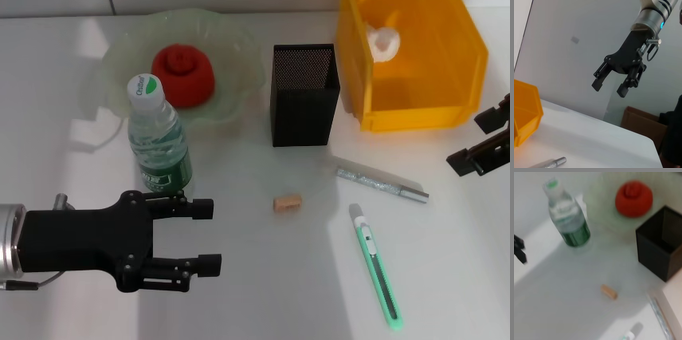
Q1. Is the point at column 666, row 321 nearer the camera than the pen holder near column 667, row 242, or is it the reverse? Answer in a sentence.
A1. It looks like the point at column 666, row 321 is nearer.

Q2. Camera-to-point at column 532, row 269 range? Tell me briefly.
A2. About 47.1 cm.

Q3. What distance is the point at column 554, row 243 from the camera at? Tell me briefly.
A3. Depth: 49.8 cm.

